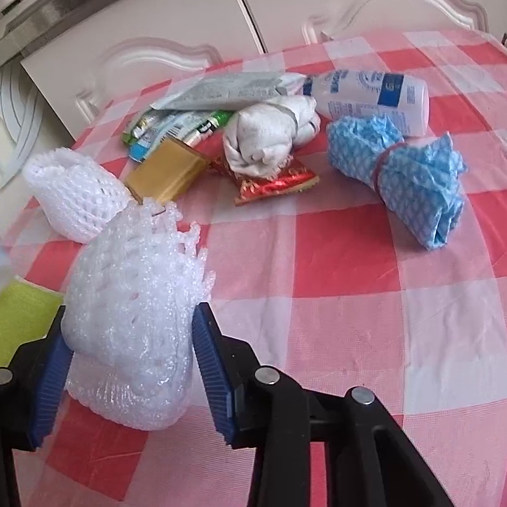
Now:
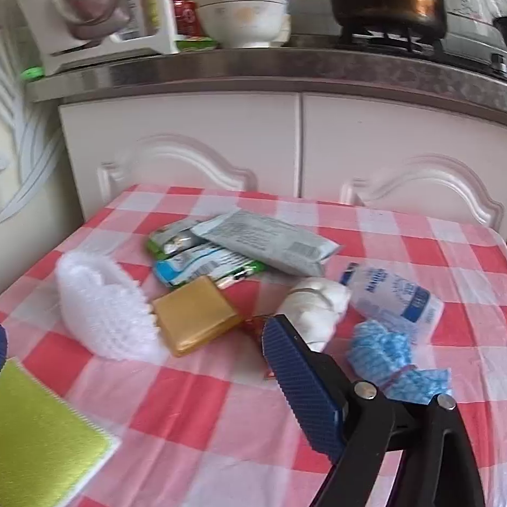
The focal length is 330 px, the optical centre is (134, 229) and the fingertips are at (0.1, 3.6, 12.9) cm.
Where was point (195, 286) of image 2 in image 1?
[160, 149]
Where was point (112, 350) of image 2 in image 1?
[88, 228]
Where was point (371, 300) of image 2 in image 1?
[341, 100]
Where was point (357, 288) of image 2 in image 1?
[323, 95]
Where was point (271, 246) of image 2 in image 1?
[227, 90]
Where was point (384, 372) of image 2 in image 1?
[369, 157]
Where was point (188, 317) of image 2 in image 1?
[157, 178]
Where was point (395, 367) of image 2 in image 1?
[380, 148]
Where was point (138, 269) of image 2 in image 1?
[117, 163]
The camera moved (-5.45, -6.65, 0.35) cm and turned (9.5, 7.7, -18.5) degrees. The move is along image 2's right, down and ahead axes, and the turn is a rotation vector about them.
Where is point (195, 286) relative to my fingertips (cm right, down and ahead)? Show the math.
Same point in image 1: (160, 149)
Lens distortion: small
Corrected for the turn = (160, 149) rotated by (-9.5, -7.7, 18.5) degrees = (131, 210)
Parallax in y = 210 - 286 = -76 px
Pixels from centre = 210 - 229 = -19 px
Depth = (focal length × move down - pixels from centre × move ahead) / parallax = (330 × (-6.65) - (-19) × 0.35) / (-76) = (-2194.5 - (-6.65)) / (-76) = -2187.85 / (-76) = 28.8 cm
Right of the camera ≈ 5.4 cm
Down from the camera ≈ 5.1 cm
From the fingertips = (right, down, depth) - fingertips = (5.4, 5.1, 28.8) - (0.1, 3.6, 12.9) = (5.3, 1.5, 15.9) cm
Between the fingers? no
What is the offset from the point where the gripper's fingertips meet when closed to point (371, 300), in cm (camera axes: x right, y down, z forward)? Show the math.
Same point in image 1: (341, 100)
Lens distortion: too large to triangulate
Depth by eye ≈ 20.3 cm
Right of the camera ≈ 18.4 cm
Down from the camera ≈ 5.5 cm
From the fingertips = (right, down, depth) - fingertips = (18.4, 5.5, 20.3) - (0.1, 3.6, 12.9) = (18.3, 1.9, 7.4) cm
Between the fingers? no
